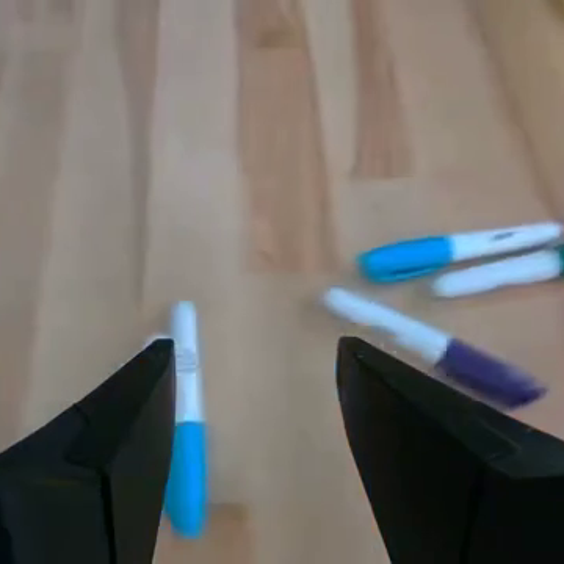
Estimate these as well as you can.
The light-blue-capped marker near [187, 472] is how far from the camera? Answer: It's about 7.1 inches away.
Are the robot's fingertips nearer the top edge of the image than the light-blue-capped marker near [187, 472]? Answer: Yes.
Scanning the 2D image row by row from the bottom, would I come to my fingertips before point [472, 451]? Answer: No.
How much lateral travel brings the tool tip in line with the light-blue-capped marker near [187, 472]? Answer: Maybe 0.8 inches to the left.
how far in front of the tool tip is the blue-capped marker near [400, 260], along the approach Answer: That'd be 4.2 inches.
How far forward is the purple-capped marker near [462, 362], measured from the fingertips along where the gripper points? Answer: 2.9 inches along the approach axis.
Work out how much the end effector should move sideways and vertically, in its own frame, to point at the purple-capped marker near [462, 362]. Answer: The gripper should go 3.3 inches to the right and 1.6 inches down.
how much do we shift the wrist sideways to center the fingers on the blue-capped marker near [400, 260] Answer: It's 2.6 inches to the right.
